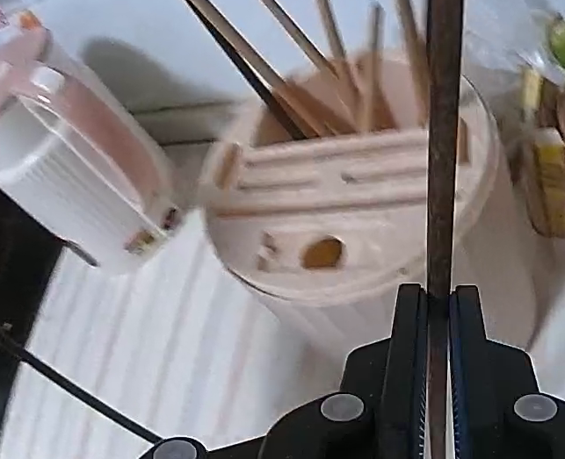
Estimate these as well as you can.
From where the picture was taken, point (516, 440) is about 6.6 centimetres away.
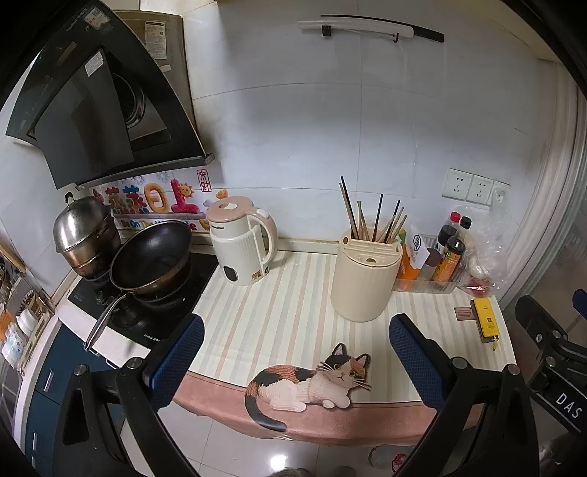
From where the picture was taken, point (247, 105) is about 47.6 centimetres away.
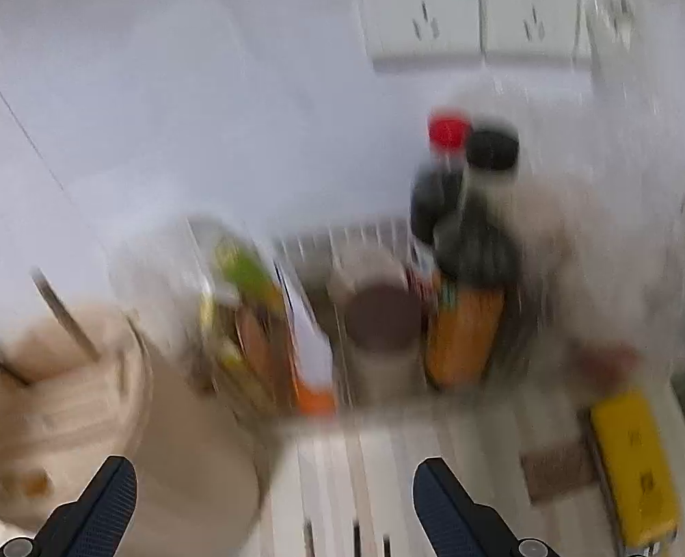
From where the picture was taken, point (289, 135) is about 32.1 centimetres away.
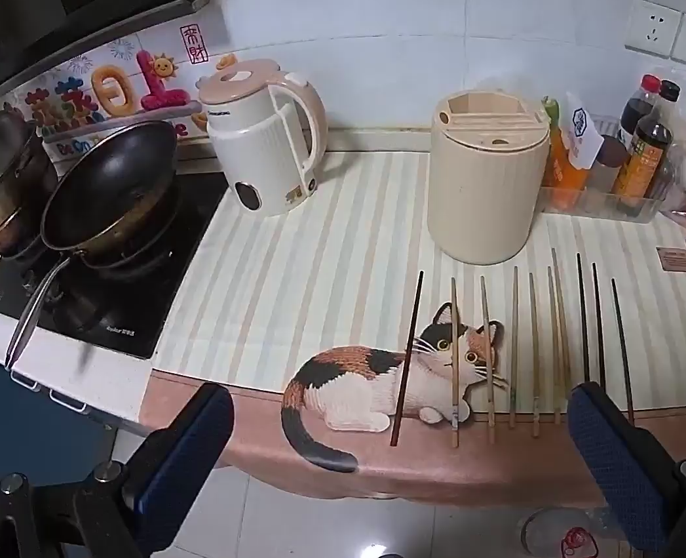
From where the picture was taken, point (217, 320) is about 57.2 centimetres away.
